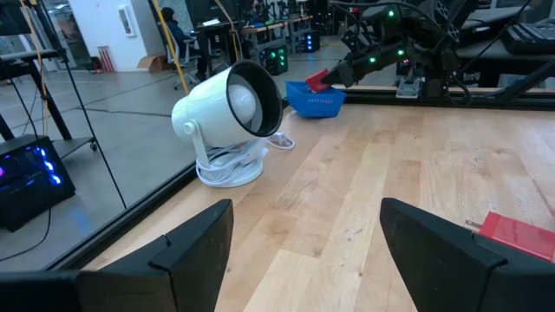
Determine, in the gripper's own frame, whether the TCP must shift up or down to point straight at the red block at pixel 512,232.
down

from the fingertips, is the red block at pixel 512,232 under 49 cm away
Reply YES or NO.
YES

